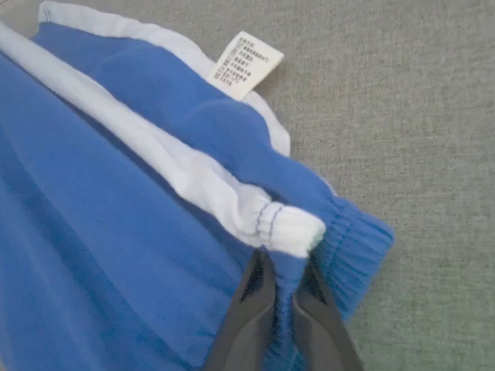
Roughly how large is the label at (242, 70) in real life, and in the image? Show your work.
Physical size ≈ 2.7 cm
Edge pixels: (227, 93), (262, 41)
Size in the image = √((262 − 227)² + (93 − 41)²) = 63 px
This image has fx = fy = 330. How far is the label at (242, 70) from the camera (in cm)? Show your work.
Distance from the camera = focal length × physical size / size in the image = 330 × 2.7 / 63 = 14.1 cm
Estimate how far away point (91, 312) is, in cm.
12.9
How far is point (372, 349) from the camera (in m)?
0.099
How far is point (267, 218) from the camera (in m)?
0.091
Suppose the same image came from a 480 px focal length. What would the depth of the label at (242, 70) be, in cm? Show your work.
Distance from the camera = focal length × physical size / size in the image = 480 × 2.7 / 63 = 20.6 cm
